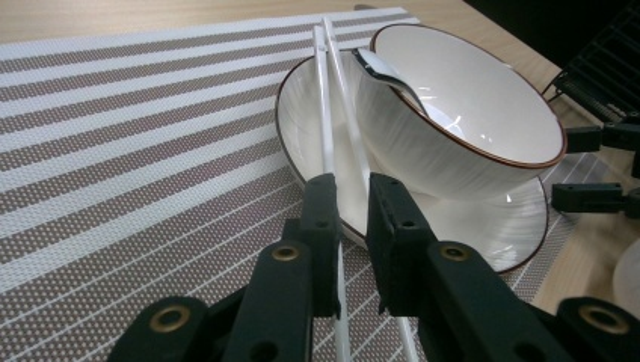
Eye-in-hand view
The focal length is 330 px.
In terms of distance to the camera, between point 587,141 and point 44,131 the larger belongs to point 587,141.
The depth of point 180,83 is 8.4 in.
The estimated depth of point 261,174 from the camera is 7.4 in.
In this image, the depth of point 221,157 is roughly 7.4 in.
